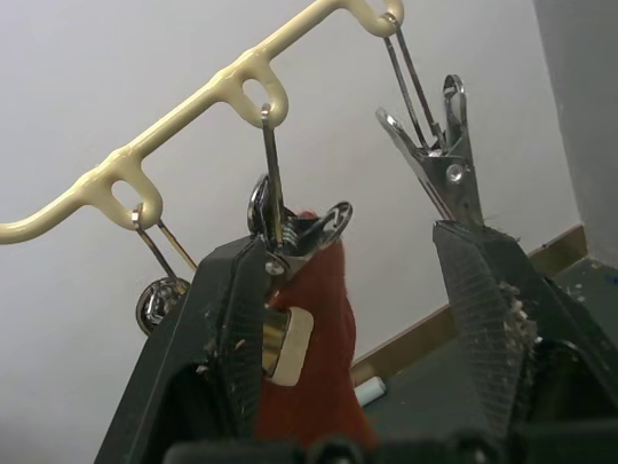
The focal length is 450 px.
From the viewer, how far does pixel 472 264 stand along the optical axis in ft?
0.276

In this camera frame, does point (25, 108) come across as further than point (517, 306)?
Yes

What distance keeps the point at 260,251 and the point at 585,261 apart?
1.143 m

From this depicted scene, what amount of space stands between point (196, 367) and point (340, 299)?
78mm

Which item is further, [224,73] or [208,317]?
[224,73]

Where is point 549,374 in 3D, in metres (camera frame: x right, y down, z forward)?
(0.035, 0.021, 0.065)

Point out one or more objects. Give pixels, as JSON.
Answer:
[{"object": "rust red sock", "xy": [319, 336]}]

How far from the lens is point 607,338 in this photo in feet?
0.212

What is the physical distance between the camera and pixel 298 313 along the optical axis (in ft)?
0.432

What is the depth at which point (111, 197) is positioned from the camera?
5.33 inches

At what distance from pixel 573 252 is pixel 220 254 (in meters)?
1.157

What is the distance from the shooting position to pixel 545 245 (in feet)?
3.429

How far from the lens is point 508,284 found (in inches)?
2.83

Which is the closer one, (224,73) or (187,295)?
(187,295)

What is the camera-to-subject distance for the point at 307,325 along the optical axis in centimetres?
13.0

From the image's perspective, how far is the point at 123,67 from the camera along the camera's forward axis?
715 mm

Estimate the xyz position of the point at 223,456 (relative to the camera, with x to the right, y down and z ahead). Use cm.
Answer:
(-1.0, 2.7, 5.5)

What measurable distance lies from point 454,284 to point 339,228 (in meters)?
0.050
